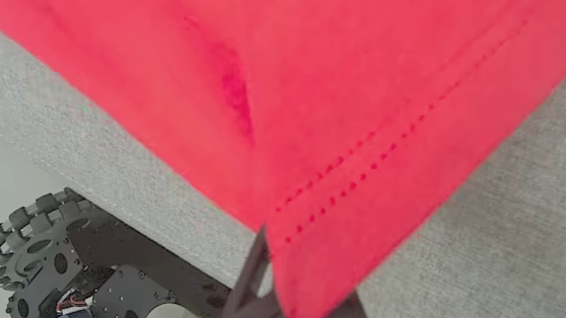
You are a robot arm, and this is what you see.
Q1. how about point (x=438, y=268), is it farther than 70 millimeters from the camera
Return a boolean.
A1. true

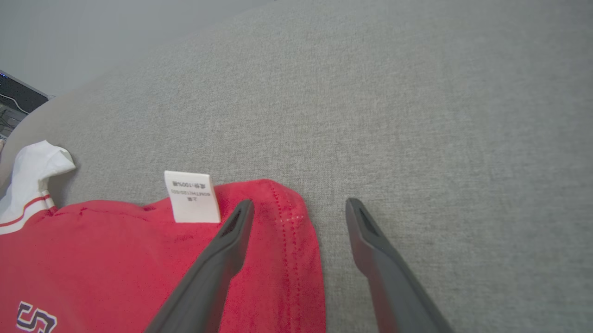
Q2. how about point (x=246, y=24), is it farther than 100 millimeters from the camera
Return a boolean.
A2. true

